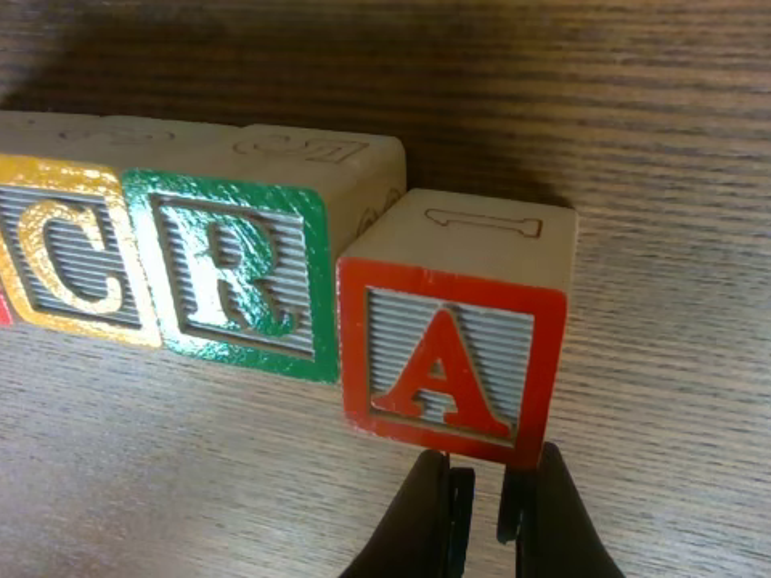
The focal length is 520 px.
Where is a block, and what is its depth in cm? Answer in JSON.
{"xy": [453, 273], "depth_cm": 6.4}
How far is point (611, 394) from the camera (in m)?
0.103
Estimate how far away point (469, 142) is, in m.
0.087
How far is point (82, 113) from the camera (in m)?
0.103
